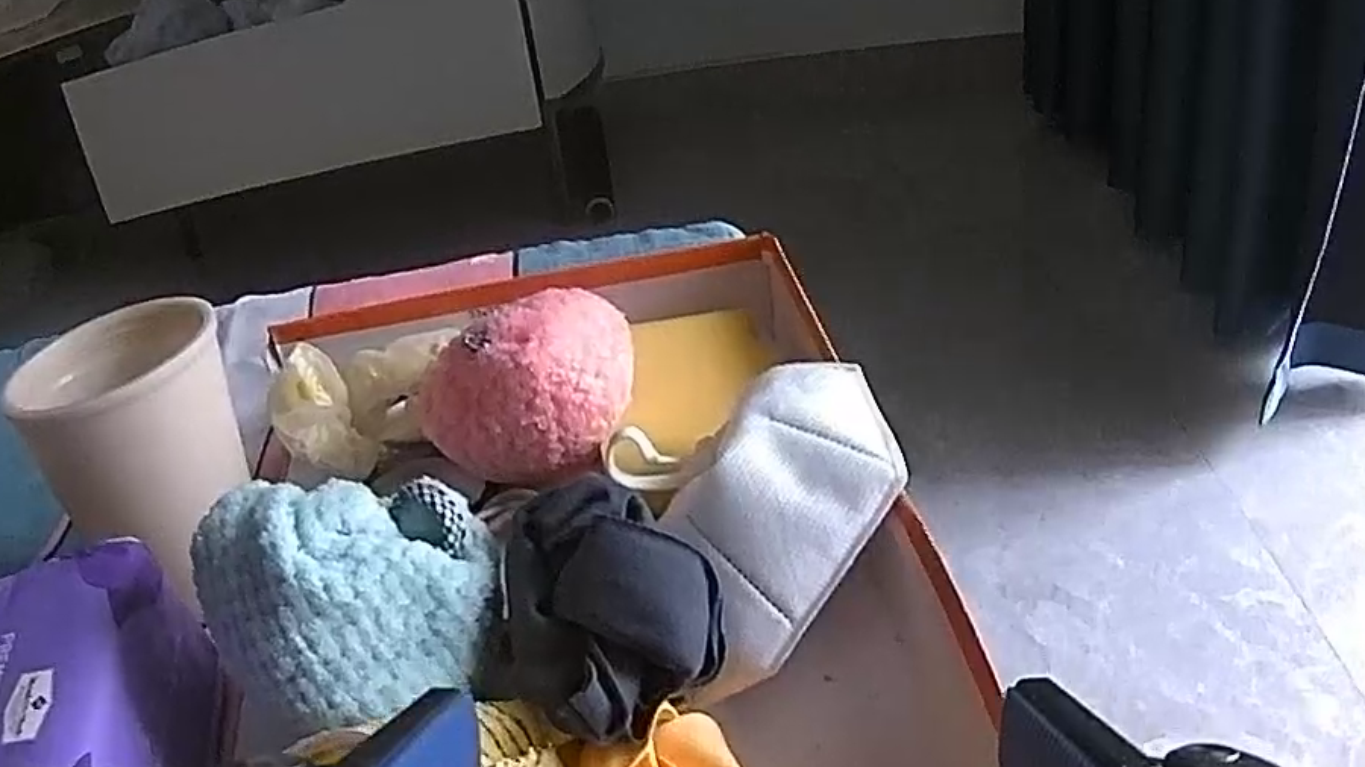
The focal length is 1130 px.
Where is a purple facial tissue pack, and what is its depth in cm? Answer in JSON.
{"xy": [32, 690], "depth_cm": 26.6}
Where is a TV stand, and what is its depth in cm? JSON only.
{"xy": [308, 82], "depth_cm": 126.3}
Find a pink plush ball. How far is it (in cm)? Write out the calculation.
Pixel: (525, 378)
Opposite edges: (458, 332), (611, 439)
Size in the image = √((611 - 458)² + (439 - 332)²) = 187 px
Physical size ≈ 6.5 cm
Distance = focal length · physical size / size in the image = 1130 · 6.5 / 187 = 39.3 cm
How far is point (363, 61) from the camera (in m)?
1.260
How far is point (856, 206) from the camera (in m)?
1.476
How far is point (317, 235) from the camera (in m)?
1.606
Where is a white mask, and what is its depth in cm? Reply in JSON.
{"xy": [809, 476], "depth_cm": 32.9}
